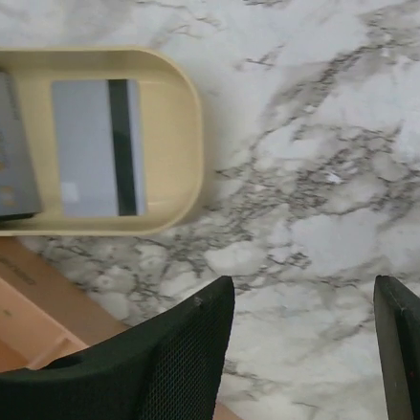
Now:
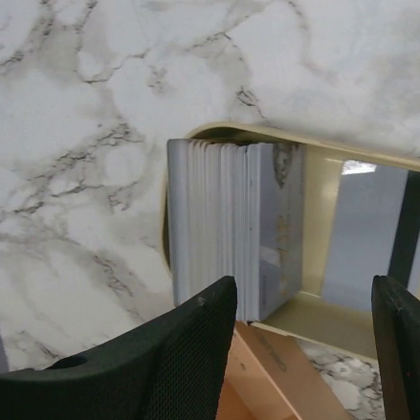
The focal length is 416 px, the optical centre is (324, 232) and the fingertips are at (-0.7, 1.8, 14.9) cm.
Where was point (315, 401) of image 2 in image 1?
[85, 319]
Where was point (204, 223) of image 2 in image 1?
out of view
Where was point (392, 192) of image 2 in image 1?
[99, 102]
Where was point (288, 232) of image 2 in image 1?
[2, 147]
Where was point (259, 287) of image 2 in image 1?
out of view
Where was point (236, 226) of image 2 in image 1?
out of view
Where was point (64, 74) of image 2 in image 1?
out of view
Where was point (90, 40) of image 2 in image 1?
out of view
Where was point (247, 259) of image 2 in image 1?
out of view
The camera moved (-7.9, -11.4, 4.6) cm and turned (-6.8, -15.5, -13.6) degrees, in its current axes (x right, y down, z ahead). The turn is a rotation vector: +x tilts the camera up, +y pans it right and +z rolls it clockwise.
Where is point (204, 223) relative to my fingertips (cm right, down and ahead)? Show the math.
Same point in image 1: out of view, so can't triangulate
Depth by eye ≈ 19.7 cm
Right of the camera = (x − centre x) × depth / focal length = (204 − 324) × 19.7 / 416 = -5.7 cm
Down from the camera = (y − centre y) × depth / focal length = (223 − 232) × 19.7 / 416 = -0.4 cm
From the fingertips = (right, down, depth) − fingertips = (-5.7, -0.4, 19.7) − (-0.7, 1.8, 14.9) = (-5.0, -2.2, 4.8) cm
Between the fingers? no
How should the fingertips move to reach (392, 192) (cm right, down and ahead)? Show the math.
Same point in image 1: (99, 102)
Lens distortion: small
Corrected for the turn = (99, 102) rotated by (6.8, 15.5, 13.6) degrees = (260, 25)
Parallax in y = 25 − 192 = -167 px
Pixels from centre = 25 − 232 = -207 px
Depth = (focal length × move down − pixels from centre × move ahead) / parallax = (416 × (-11.4) − (-207) × 4.6) / (-167) = (-4742.4 − (-952.2)) / (-167) = -3790.2 / (-167) = 22.7 cm
Right of the camera = (x − centre x) × depth / focal length = (392 − 324) × 22.7 / 416 = 3.7 cm
Down from the camera = (y − centre y) × depth / focal length = (192 − 232) × 22.7 / 416 = -2.2 cm
From the fingertips = (right, down, depth) − fingertips = (3.7, -2.2, 22.7) − (-0.7, 1.8, 14.9) = (4.4, -4.0, 7.8) cm
Between the fingers? no
